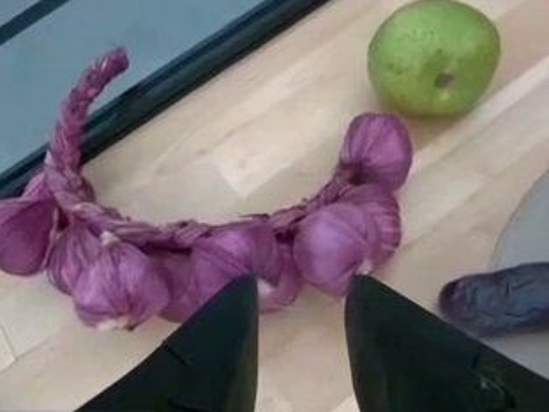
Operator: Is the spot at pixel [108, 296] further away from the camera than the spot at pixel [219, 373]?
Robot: Yes.
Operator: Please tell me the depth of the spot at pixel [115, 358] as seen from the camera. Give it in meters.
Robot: 0.353 m.
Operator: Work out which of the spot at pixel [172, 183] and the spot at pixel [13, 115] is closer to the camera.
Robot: The spot at pixel [172, 183].
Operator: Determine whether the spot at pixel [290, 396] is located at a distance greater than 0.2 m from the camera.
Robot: Yes.
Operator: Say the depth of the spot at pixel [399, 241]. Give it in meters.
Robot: 0.337 m.
